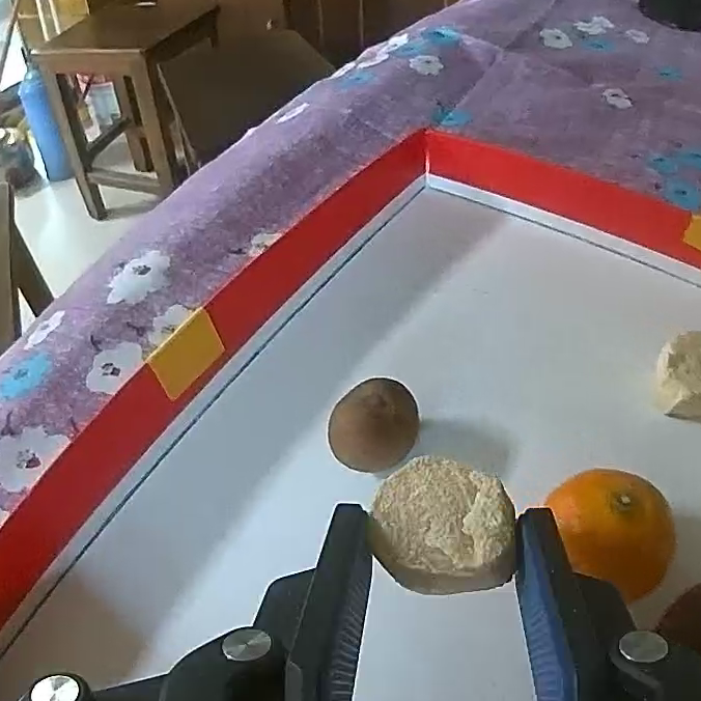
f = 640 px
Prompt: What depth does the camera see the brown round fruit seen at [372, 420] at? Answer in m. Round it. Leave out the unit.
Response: 0.16

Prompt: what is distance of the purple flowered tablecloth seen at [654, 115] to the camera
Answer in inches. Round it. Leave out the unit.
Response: 12

